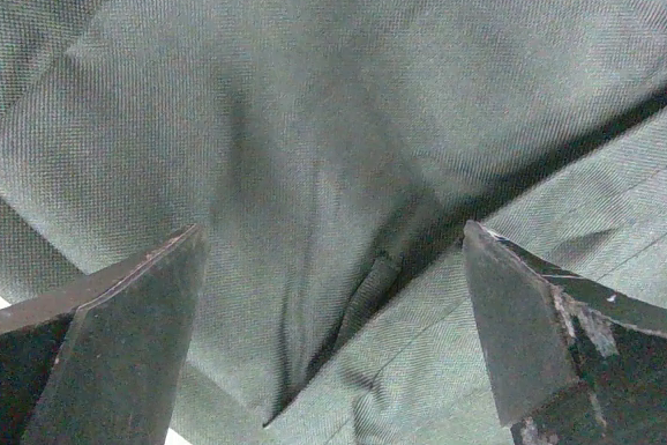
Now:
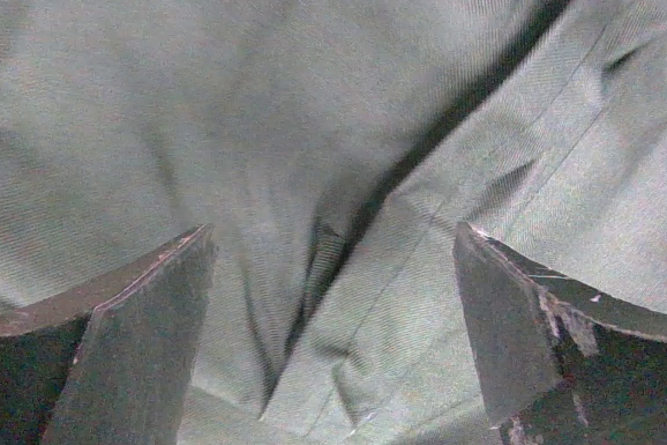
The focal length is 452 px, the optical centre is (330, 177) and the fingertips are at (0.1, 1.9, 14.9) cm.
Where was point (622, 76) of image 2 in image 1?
out of view
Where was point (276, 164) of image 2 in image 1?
[349, 173]
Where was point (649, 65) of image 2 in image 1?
out of view
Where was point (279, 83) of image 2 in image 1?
[377, 90]
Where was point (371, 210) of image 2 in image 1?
[432, 244]
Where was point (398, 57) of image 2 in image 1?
[510, 92]
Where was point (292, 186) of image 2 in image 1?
[359, 200]
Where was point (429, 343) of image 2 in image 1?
[454, 393]
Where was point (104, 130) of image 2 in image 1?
[188, 90]
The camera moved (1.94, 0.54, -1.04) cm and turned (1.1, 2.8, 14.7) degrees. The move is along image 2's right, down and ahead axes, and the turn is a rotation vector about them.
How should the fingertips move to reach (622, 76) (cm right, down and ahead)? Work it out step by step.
Same point in image 1: out of view, so can't triangulate
Depth ≈ 17.5 cm
Right of the camera ≈ 11.5 cm
Down from the camera ≈ -3.9 cm
From the fingertips = (right, down, depth) - fingertips = (11.5, -3.9, 17.5) - (0.1, 1.9, 14.9) = (11.4, -5.8, 2.6) cm
Between the fingers? no
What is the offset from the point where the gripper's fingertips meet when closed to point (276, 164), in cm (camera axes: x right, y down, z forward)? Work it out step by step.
Same point in image 1: (349, 173)
Lens distortion: small
Corrected for the turn = (349, 173) rotated by (-1.1, -2.8, -14.7) degrees = (327, 180)
Shift in x = 327 - 276 = 51 px
Pixels from centre = 327 - 330 = -3 px
Depth = (focal length × move right - pixels from centre × move ahead) / shift = (452 × 1.94 - (-3) × (-1.04)) / 51 = (876.88 - 3.12) / 51 = 873.76 / 51 = 17.1 cm
Right of the camera = (x - centre x) × depth / focal length = (276 - 330) × 17.1 / 452 = -2.0 cm
Down from the camera = (y - centre y) × depth / focal length = (164 - 177) × 17.1 / 452 = -0.5 cm
From the fingertips = (right, down, depth) - fingertips = (-2.0, -0.5, 17.1) - (0.1, 1.9, 14.9) = (-2.1, -2.4, 2.2) cm
Between the fingers? no
